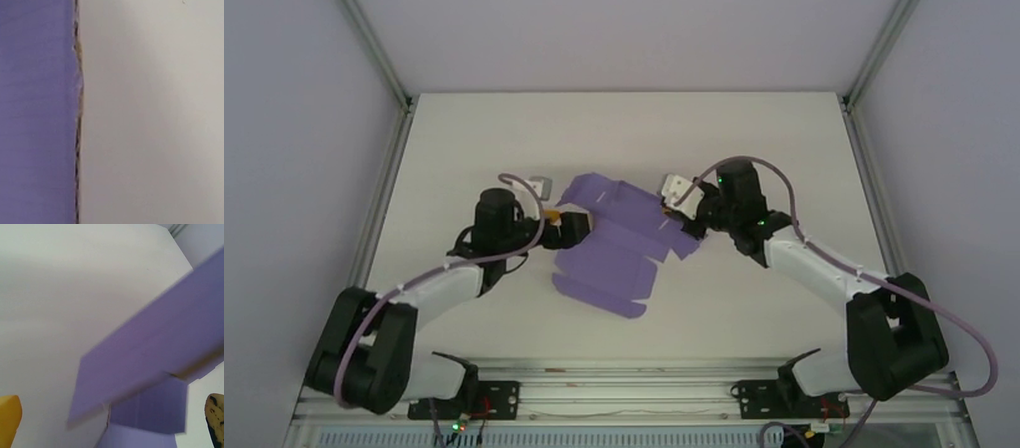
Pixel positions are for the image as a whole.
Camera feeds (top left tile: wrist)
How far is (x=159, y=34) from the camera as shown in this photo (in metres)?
0.397

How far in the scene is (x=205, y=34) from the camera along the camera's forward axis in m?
0.425

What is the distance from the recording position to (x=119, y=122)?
32.4cm

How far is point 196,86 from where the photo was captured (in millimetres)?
380

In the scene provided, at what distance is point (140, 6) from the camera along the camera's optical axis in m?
0.407

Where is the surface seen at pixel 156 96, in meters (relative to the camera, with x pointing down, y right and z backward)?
(-0.011, 0.033, -0.353)

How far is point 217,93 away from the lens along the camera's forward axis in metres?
0.386

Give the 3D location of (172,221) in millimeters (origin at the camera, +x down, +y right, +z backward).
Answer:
(72, 39, -297)

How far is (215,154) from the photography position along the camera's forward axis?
0.346 meters

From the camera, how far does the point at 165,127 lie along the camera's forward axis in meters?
0.341

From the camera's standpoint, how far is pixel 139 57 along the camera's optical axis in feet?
1.215

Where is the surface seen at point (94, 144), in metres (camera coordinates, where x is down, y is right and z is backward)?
(0.022, -0.012, -0.305)
